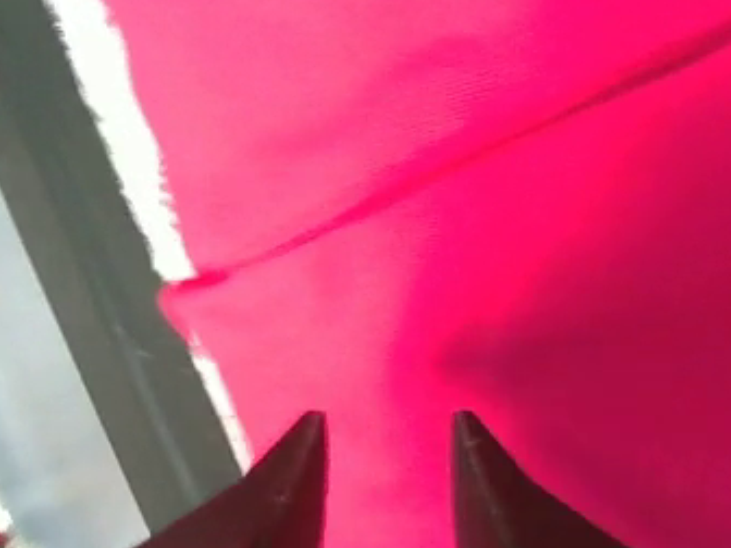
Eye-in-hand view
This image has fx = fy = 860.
Q: Which sits in front relative to the camera, the surface at (170, 162) or the surface at (625, 16)?
A: the surface at (625, 16)
Q: What is the distance between the camera and the surface at (18, 151)? Answer in m.
A: 0.320 metres
Q: Could you check which is nearer to the camera, the surface at (288, 368) or the surface at (20, 125)?
A: the surface at (288, 368)
